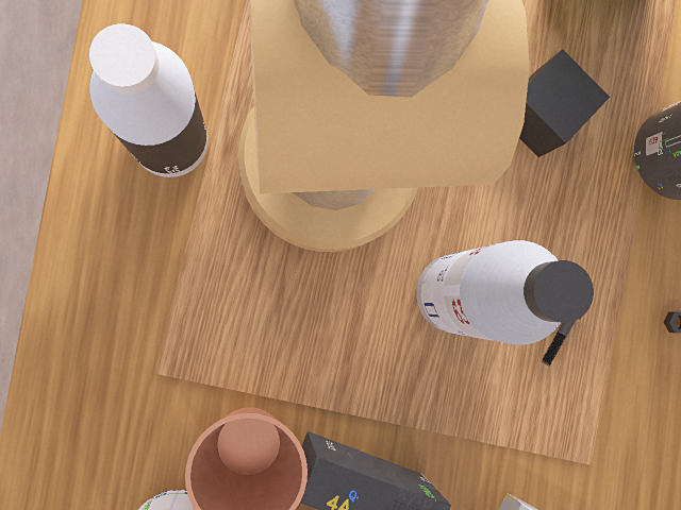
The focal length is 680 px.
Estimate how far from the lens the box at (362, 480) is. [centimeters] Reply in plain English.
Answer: Depth: 41.7 cm.
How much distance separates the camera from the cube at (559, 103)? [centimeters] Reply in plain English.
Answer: The cube at (559, 103) sits about 47.7 cm away.
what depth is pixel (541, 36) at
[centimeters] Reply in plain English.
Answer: It's about 53.0 cm away.
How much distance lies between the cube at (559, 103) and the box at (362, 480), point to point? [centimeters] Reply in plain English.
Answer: I'd say 28.7 cm.
